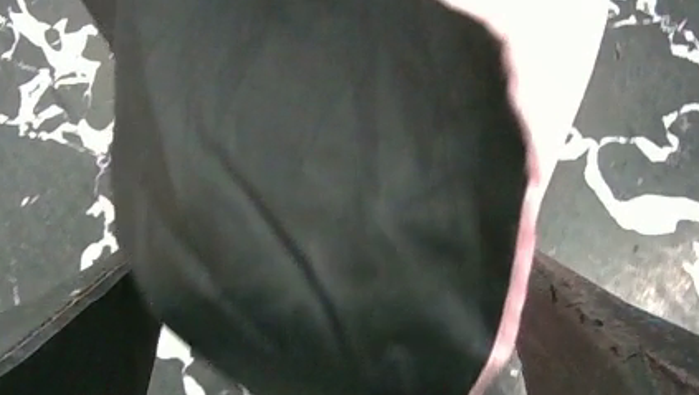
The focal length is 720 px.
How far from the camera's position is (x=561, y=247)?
0.745 ft

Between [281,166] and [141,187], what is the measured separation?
0.94 inches

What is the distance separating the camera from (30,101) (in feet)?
0.815

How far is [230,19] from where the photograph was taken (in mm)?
97

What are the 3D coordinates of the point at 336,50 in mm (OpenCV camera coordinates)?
(-2, -19, 93)

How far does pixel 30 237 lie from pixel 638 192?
0.663 feet

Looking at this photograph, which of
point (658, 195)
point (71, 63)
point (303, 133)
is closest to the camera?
point (303, 133)

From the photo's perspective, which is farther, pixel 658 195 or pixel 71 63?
pixel 71 63

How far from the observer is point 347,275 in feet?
0.296

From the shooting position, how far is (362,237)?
0.296 feet

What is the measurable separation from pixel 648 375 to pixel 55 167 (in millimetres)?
213

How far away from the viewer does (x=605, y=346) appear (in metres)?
0.098

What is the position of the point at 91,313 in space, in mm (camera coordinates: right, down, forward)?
(-39, 18, 109)

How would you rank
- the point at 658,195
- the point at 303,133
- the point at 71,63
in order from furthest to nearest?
1. the point at 71,63
2. the point at 658,195
3. the point at 303,133

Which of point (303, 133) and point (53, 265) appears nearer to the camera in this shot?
point (303, 133)

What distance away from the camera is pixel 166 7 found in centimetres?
10.0

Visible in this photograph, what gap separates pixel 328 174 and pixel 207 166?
0.016m

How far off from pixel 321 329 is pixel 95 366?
4.2cm

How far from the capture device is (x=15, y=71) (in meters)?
0.250

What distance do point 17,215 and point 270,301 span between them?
0.606 ft

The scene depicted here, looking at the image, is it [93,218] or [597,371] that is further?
[93,218]

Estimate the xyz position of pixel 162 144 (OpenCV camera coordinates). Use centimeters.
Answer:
(-2.6, -0.7, 9.7)

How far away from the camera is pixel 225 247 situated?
0.309ft
